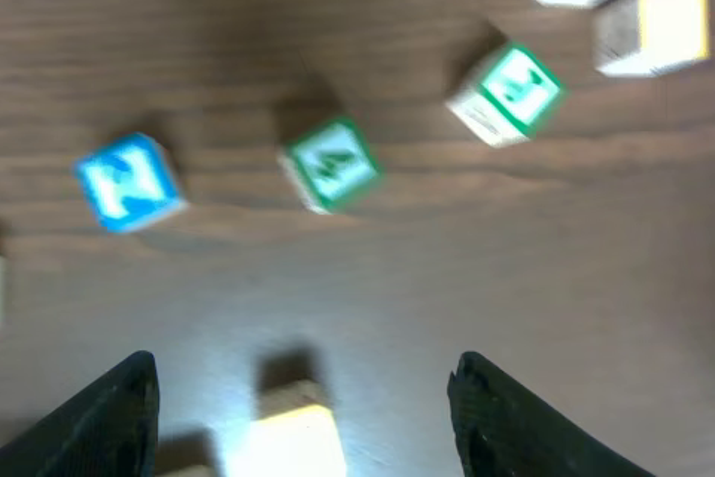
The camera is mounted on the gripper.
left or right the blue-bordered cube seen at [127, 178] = Left.
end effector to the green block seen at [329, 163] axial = 11.7 centimetres.
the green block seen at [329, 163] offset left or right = Right: 1.2 centimetres.
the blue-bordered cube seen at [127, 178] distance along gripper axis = 10.4 centimetres.
